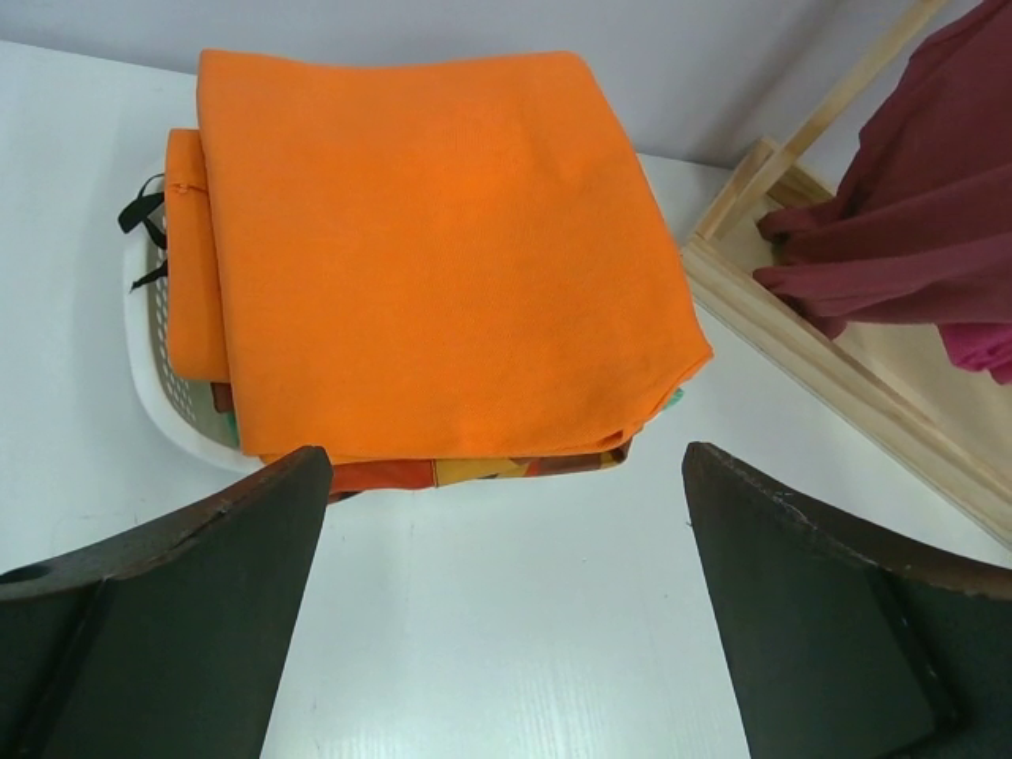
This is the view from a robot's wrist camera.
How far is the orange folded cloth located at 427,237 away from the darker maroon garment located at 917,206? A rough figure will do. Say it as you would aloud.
thirty-seven centimetres

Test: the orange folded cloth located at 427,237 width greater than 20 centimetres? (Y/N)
Y

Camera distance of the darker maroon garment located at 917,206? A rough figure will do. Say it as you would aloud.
forty-five centimetres

